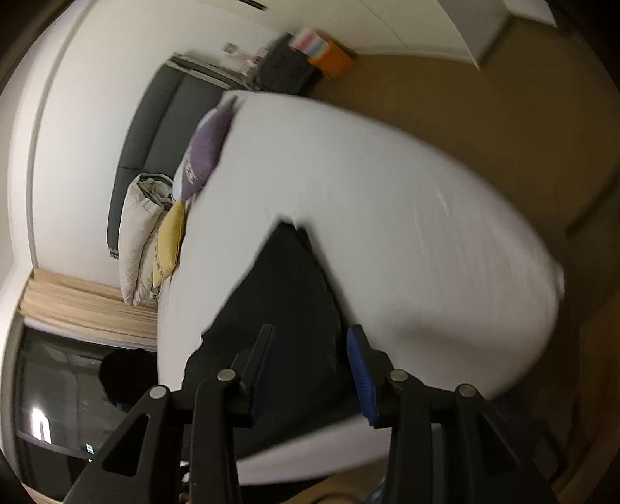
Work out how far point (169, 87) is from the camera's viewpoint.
4.4 feet
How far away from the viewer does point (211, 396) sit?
0.2 feet
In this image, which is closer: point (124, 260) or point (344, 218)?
Point (344, 218)
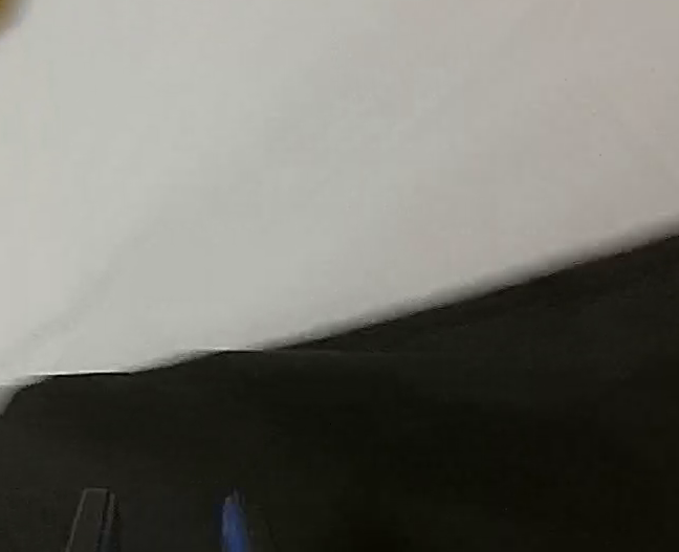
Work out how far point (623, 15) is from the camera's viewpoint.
0.6 feet
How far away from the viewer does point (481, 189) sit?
0.6 feet
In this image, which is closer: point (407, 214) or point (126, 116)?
Point (407, 214)
